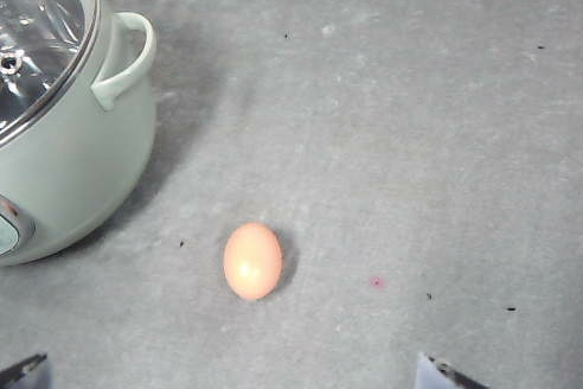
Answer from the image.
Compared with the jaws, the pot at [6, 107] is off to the left.
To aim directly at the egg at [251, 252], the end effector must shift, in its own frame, down.
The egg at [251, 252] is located 10 in from the end effector's fingertips.
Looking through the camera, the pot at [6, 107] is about 18 in away.
